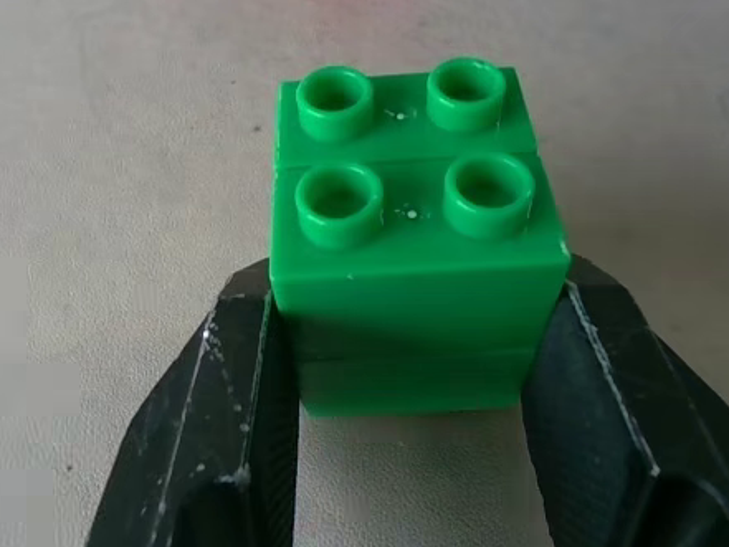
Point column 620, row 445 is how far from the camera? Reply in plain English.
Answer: Looking through the camera, point column 620, row 445 is about 0.064 m away.
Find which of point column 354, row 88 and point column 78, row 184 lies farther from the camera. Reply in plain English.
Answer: Of point column 354, row 88 and point column 78, row 184, the one with the larger depth is point column 78, row 184.
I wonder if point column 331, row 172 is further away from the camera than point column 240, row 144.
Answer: No
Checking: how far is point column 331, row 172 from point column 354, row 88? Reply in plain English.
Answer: The vector from point column 331, row 172 to point column 354, row 88 has a length of 0.016 m.
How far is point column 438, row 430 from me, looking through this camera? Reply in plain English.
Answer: Looking through the camera, point column 438, row 430 is about 0.090 m away.
